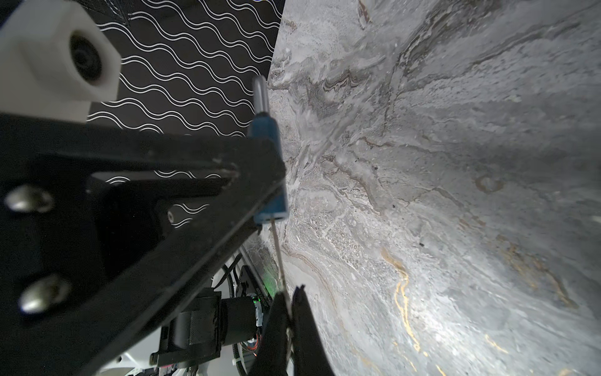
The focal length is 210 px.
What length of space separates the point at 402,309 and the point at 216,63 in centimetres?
57.5

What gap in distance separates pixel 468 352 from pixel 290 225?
0.766 feet

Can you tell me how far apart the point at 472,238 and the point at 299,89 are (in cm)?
32.3

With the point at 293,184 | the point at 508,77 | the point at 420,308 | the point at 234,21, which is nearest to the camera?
the point at 508,77

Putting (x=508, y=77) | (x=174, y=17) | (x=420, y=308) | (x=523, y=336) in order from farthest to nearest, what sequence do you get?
1. (x=174, y=17)
2. (x=420, y=308)
3. (x=508, y=77)
4. (x=523, y=336)

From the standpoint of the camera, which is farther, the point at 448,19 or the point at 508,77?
the point at 448,19

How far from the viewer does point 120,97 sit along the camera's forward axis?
1.450 feet

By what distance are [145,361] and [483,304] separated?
0.346m

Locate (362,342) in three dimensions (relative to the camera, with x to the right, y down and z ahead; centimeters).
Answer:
(7.0, 14.4, 20.3)

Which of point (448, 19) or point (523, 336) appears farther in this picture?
point (448, 19)

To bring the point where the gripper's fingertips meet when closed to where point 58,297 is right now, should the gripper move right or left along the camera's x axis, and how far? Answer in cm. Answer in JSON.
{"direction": "left", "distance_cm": 5.0}

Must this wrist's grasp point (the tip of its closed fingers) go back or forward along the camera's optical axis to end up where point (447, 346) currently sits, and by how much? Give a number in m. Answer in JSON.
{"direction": "forward", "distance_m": 0.054}

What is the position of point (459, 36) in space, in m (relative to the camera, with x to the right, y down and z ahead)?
(0.138, -0.111, 0.170)

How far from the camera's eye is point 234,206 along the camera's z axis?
0.208ft

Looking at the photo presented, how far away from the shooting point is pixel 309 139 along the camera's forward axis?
32.8cm

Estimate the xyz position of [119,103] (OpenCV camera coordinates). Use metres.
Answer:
(-0.360, -0.156, 0.443)

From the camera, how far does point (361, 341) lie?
203mm

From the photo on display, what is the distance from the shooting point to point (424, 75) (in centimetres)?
19.0

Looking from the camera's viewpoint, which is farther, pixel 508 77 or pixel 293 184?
pixel 293 184

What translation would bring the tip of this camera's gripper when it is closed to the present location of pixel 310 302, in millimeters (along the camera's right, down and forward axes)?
(28, 94, 177)

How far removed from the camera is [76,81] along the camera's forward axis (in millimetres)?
92

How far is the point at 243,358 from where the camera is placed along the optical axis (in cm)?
38.0

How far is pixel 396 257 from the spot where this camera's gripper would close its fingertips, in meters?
0.135

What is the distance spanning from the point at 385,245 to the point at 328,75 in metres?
0.236

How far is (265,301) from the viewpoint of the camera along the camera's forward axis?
1.186 feet

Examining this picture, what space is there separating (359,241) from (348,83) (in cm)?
18.5

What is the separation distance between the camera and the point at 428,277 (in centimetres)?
16.4
